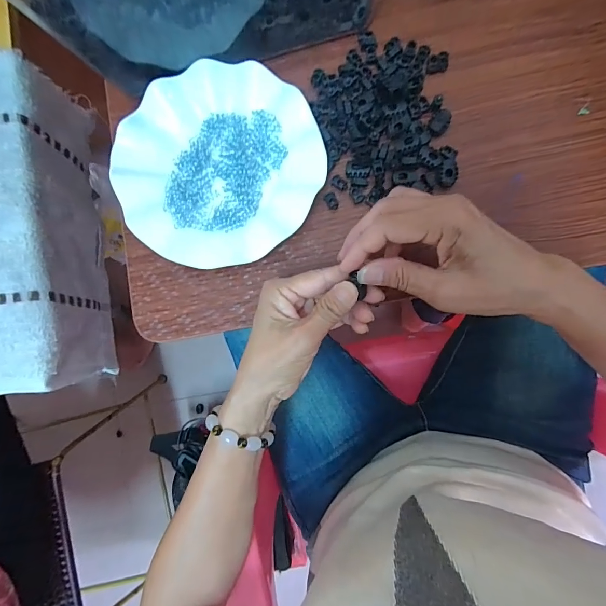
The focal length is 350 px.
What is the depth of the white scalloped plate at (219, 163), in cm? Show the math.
Edges: (110, 163), (328, 163)
Actual size ≈ 19.6 cm
Size in pixels = 328 − 110 = 218 px
Depth = focal length × actual size ÷ size in pixels = 350 × 19.6 ÷ 218 = 31.5 cm
